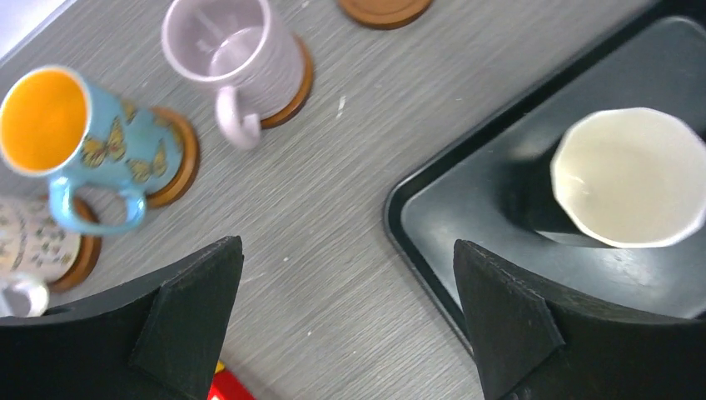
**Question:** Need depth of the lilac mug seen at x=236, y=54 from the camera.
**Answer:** 37.3 cm

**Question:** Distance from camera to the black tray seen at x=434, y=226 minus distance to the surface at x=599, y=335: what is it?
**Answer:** 26.8 cm

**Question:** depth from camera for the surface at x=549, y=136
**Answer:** 32.2 cm

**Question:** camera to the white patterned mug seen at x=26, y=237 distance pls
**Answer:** 32.2 cm

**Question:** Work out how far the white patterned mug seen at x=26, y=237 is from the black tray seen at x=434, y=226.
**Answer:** 37.0 cm

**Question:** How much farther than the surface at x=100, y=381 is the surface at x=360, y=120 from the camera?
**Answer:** 28.9 cm

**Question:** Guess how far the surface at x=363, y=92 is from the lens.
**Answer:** 35.8 cm

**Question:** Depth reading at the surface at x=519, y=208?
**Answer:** 31.8 cm

